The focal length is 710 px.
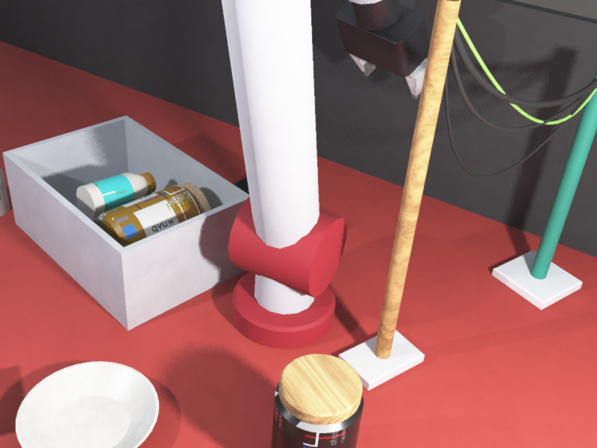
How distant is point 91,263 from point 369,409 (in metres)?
0.388

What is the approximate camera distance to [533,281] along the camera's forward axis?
3.279ft

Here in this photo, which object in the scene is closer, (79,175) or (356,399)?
(356,399)

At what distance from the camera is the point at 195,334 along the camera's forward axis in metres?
0.884

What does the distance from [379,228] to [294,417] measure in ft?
1.662

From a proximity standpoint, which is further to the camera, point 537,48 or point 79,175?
point 79,175

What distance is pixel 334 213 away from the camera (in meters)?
1.135

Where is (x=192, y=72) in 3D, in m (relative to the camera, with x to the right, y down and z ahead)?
(-0.203, -0.292, 1.359)

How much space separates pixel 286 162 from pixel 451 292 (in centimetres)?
39.0

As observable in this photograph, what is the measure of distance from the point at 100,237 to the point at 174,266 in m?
0.099

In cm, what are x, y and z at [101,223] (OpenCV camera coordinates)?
(-25.1, 0.0, 89.6)

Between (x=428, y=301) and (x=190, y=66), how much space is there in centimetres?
68.2

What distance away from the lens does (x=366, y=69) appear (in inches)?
40.80

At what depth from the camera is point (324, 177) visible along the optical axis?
122.7 centimetres

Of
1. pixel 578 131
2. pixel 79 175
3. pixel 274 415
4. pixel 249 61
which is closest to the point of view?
pixel 249 61

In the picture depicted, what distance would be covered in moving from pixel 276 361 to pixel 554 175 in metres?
0.518

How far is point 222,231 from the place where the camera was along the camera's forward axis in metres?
0.924

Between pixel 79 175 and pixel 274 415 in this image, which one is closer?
pixel 274 415

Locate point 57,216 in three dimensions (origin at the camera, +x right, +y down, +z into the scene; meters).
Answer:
(-0.313, -0.009, 0.917)

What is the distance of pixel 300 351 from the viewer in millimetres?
873

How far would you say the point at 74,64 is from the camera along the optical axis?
1.534 metres

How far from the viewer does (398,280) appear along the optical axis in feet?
2.564

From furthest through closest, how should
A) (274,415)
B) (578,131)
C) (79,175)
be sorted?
(79,175)
(578,131)
(274,415)
